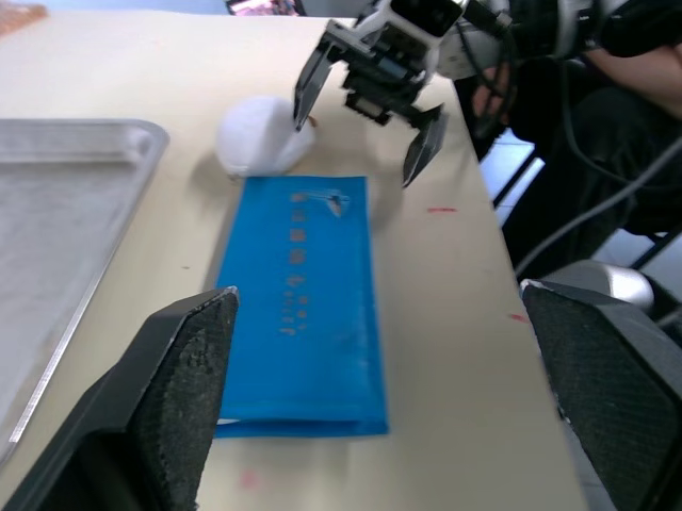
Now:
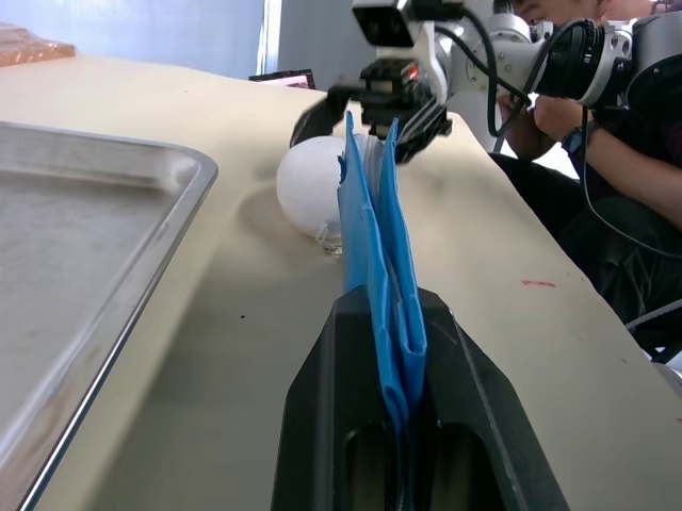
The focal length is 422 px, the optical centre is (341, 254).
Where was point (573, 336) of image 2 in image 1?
[453, 257]
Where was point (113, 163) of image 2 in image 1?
[86, 143]
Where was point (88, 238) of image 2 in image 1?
[72, 217]
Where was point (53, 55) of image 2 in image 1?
[27, 21]
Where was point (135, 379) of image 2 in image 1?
[107, 323]
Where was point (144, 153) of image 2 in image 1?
[109, 131]
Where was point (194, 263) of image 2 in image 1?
[152, 228]
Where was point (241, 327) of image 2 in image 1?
[183, 277]
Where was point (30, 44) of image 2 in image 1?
[4, 13]
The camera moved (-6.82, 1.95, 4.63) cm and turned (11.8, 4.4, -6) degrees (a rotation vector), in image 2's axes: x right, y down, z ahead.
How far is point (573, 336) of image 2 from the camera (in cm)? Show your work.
In image 1: (453, 257)
Lens distortion: small
With the camera's turn undone = (453, 257) rotated by (-11.8, -4.4, 6) degrees = (416, 355)
Shift in x = 416 - 573 = -157 px
Pixels from centre = 416 - 341 = 75 px
Depth = (focal length * move right - pixels from centre * move ahead) / shift = (422 * (-6.82) - 75 * 4.63) / (-157) = (-2878.04 - 347.25) / (-157) = -3225.29 / (-157) = 20.5 cm
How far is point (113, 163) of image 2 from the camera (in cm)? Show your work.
In image 1: (86, 143)
Lens distortion: small
With the camera's turn undone = (86, 143) rotated by (-11.8, -4.4, 6) degrees = (60, 201)
Shift in x = 60 - 113 = -53 px
Pixels from centre = 60 - 341 = -281 px
Depth = (focal length * move right - pixels from centre * move ahead) / shift = (422 * (-6.82) - (-281) * 4.63) / (-53) = (-2878.04 - (-1301.03)) / (-53) = -1577.01 / (-53) = 29.8 cm
